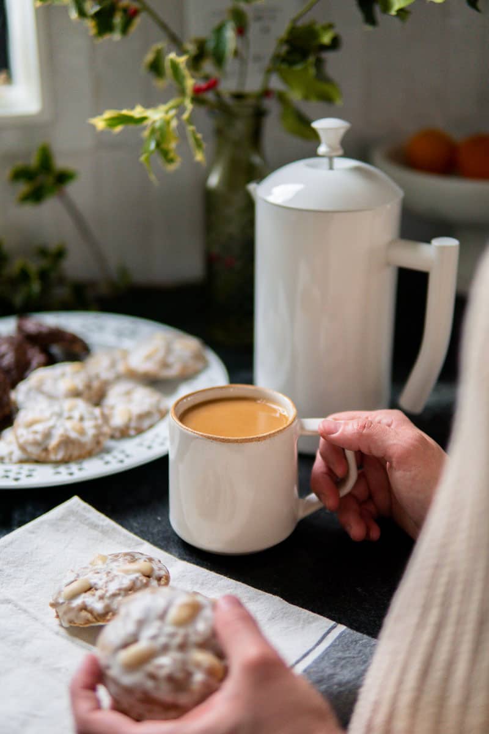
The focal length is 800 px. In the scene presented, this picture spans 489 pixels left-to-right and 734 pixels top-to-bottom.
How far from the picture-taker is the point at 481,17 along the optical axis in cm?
135

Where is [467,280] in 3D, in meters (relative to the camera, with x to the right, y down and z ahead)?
(0.35, -0.13, 1.25)

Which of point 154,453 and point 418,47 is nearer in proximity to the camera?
point 154,453

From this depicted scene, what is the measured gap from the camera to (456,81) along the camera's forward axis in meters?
1.42

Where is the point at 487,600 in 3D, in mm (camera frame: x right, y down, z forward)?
(146, 141, 485)

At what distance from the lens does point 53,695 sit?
59 centimetres

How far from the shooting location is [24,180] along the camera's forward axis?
122 centimetres

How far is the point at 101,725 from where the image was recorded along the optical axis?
1.68 feet

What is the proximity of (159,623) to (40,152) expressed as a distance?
0.87 meters

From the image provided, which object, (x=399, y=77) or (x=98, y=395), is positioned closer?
(x=98, y=395)

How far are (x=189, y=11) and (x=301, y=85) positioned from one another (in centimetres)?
34

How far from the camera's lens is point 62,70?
1.24 m

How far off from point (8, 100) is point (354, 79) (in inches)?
22.5

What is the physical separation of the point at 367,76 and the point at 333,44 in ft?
1.07

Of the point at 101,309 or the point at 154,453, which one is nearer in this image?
the point at 154,453

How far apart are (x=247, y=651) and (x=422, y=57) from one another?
45.8 inches

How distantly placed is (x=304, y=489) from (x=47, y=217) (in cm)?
70

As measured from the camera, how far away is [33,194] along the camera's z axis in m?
1.22

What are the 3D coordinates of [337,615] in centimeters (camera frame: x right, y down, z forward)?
(8, 22, 70)

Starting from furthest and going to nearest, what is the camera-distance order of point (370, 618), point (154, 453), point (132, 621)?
point (154, 453)
point (370, 618)
point (132, 621)

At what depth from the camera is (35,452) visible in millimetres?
849

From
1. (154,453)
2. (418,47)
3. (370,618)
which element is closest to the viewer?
(370,618)

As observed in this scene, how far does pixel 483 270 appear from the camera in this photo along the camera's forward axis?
17.2 inches
